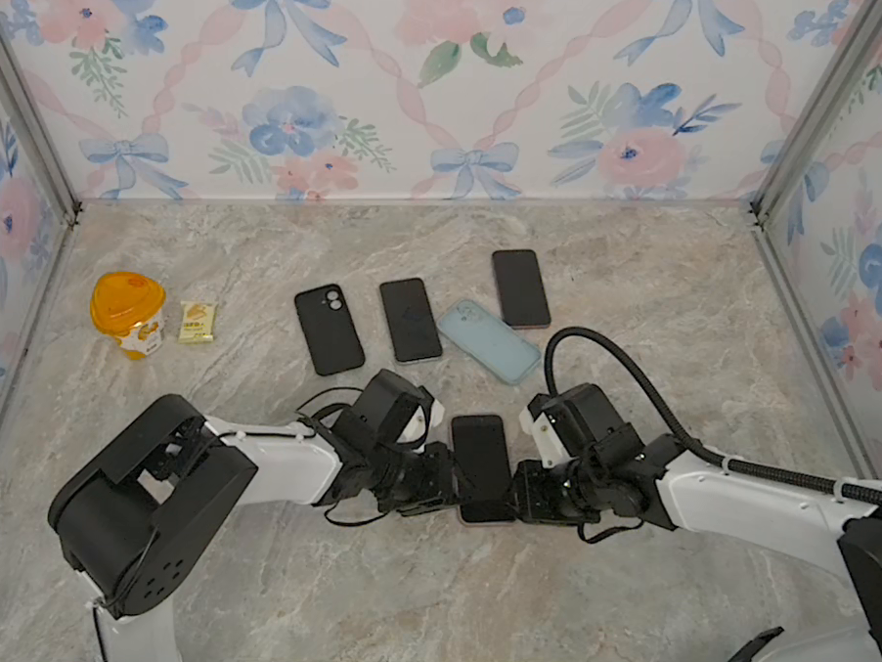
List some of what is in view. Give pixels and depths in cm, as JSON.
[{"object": "black phone", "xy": [523, 303], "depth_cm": 109.7}, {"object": "black phone", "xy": [413, 328], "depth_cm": 109.1}, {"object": "small yellow snack packet", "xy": [198, 318], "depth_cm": 106.9}]
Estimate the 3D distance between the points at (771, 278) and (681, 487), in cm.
67.7
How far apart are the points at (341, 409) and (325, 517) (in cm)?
12.5
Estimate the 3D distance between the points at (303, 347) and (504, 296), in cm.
31.2
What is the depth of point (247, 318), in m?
1.091
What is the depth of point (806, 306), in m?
1.170
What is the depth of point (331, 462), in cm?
67.2
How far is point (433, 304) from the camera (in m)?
1.102
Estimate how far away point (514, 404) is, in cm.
99.8
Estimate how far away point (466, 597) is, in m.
0.843
